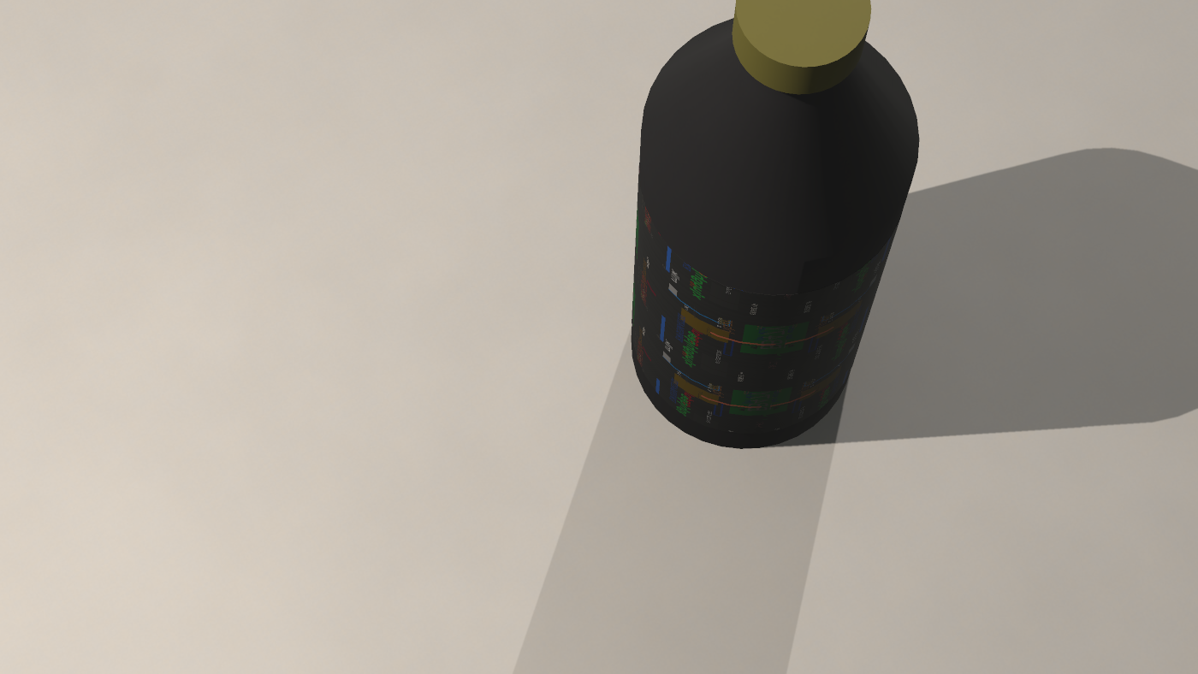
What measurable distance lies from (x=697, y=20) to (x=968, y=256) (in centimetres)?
11.9

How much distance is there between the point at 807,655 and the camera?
645 millimetres

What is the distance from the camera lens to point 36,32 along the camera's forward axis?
0.718 m

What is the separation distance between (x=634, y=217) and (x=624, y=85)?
47 millimetres

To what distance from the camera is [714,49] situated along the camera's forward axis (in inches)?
20.43

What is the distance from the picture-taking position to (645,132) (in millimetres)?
541

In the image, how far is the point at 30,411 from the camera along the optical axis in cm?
67.2

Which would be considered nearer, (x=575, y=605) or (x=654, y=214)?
(x=654, y=214)

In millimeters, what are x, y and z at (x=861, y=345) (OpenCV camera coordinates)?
(82, 3, 680)

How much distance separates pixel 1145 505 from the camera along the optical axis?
2.172 feet

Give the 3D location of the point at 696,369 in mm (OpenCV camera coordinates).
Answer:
(27, 9, 616)

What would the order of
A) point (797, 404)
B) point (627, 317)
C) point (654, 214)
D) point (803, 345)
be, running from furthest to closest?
1. point (627, 317)
2. point (797, 404)
3. point (803, 345)
4. point (654, 214)

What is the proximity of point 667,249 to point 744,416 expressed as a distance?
9.7cm

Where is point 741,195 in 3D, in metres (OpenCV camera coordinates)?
(0.034, -0.034, 0.520)

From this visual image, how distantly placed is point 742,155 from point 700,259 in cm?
4.1

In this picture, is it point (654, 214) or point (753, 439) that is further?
point (753, 439)

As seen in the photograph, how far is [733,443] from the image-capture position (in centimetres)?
66.4

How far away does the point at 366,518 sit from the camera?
0.660 meters

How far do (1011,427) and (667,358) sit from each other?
118 millimetres

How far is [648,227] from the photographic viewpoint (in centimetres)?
56.6

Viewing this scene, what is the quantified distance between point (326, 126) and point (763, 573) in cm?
20.2

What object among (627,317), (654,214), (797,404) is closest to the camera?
(654,214)
